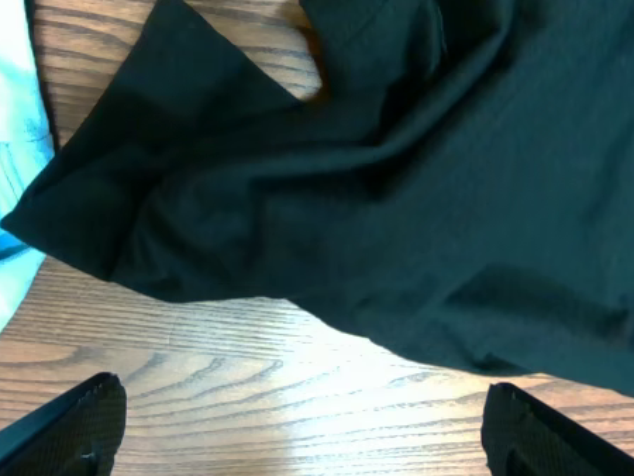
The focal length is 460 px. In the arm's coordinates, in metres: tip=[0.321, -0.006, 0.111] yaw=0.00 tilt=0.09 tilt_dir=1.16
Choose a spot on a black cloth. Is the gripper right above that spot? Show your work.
Black cloth: pixel (492, 207)
Spot straight below the gripper: (297, 225)
Gap right in the picture ~ 0.086 m
Gap up in the picture ~ 0.006 m
Picture right, in the arm's axes = (cos(yaw), sin(yaw)) = (cos(0.00), sin(0.00)) = (1.000, 0.000)
Picture up, in the arm's axes = (-sin(yaw), cos(yaw)) = (0.000, 1.000)
Move = gap right * picture right + gap up * picture up = 0.086 * (1.000, 0.000) + 0.006 * (0.000, 1.000) = (0.086, 0.006) m
Target = tip + move = (0.321, -0.006) + (0.086, 0.006) = (0.407, 0.000) m
Distance to move = sqrt(0.086**2 + 0.006**2) = 0.086 m
Lined up (within 0.02 m)? 0.086 >= 0.02, so no
